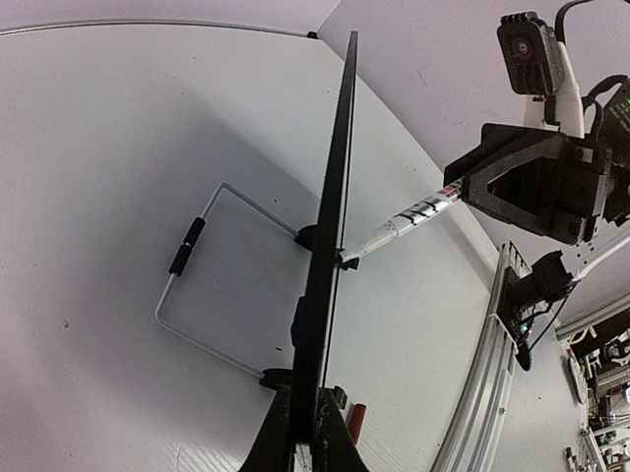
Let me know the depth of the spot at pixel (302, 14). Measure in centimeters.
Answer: 71.2 centimeters.
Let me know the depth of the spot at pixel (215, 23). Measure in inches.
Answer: Somewhere near 22.0 inches.
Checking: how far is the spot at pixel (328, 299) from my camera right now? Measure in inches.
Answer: Looks like 2.9 inches.
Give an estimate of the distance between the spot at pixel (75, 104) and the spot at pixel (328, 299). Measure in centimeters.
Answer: I'd say 35.1 centimeters.
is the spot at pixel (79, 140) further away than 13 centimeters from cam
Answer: yes
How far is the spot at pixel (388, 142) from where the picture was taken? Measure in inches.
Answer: Roughly 25.2 inches.
